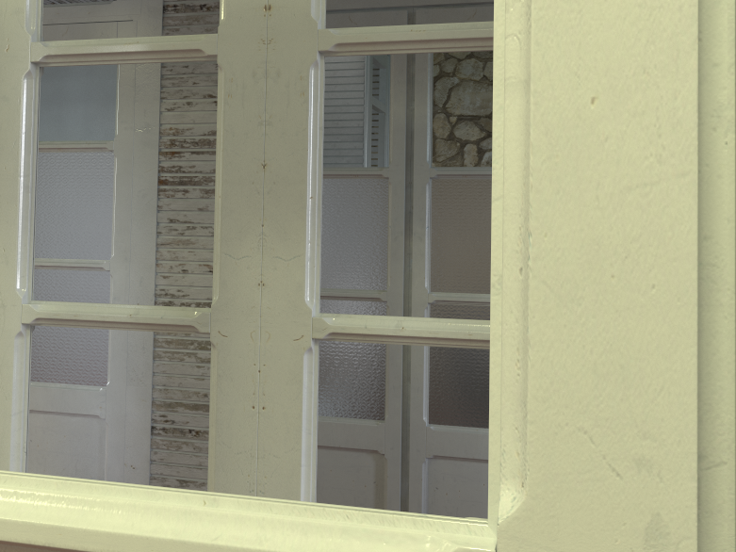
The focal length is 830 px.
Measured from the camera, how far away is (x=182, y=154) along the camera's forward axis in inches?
116

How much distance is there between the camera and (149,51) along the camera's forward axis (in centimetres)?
131

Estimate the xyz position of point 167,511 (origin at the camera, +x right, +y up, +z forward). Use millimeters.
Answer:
(-93, -109, 399)

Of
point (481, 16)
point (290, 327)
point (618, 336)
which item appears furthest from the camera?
point (481, 16)

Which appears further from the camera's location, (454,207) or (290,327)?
(454,207)

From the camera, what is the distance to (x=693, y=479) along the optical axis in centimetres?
33

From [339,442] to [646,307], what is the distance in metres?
2.58

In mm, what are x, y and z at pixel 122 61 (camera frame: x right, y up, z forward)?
(-403, 352, 1341)

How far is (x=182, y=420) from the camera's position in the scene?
2993 millimetres

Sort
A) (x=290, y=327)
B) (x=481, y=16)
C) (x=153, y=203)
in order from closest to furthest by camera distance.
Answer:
(x=290, y=327) → (x=481, y=16) → (x=153, y=203)

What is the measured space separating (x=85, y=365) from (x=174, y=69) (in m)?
1.13

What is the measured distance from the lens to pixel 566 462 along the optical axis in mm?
344

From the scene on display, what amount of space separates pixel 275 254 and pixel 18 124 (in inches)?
19.9

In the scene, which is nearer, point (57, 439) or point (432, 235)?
point (432, 235)

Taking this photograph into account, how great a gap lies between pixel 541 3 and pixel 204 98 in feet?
8.94

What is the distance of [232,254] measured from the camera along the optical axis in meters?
1.29

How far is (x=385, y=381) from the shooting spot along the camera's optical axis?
2818 millimetres

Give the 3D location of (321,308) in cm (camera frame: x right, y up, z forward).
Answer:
(-16, -11, 286)

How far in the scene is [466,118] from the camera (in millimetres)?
2711

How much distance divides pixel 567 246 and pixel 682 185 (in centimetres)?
5

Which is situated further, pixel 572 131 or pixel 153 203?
pixel 153 203

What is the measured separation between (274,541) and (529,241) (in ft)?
0.57

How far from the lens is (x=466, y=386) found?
2.75 meters
